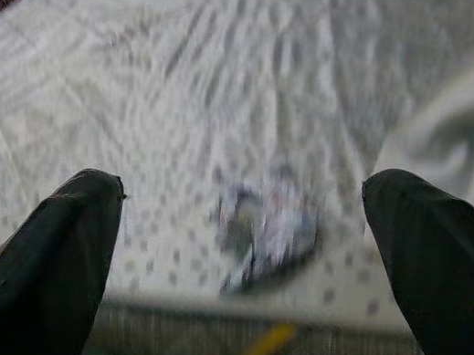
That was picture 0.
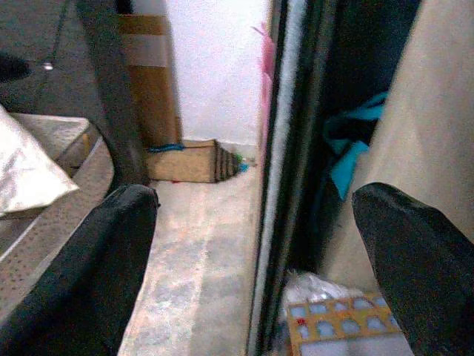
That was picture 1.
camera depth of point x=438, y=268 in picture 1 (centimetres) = 6.4
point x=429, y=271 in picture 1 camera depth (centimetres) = 6.7
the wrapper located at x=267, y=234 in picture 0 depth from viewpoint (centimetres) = 26.2
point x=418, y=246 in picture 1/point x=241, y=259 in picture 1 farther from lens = point x=241, y=259 in picture 1
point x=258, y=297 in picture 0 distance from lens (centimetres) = 25.3
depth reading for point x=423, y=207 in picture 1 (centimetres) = 7.7
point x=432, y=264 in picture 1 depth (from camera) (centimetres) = 6.6
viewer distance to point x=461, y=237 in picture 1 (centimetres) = 6.7
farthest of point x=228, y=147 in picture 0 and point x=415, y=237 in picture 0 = point x=228, y=147 in picture 0
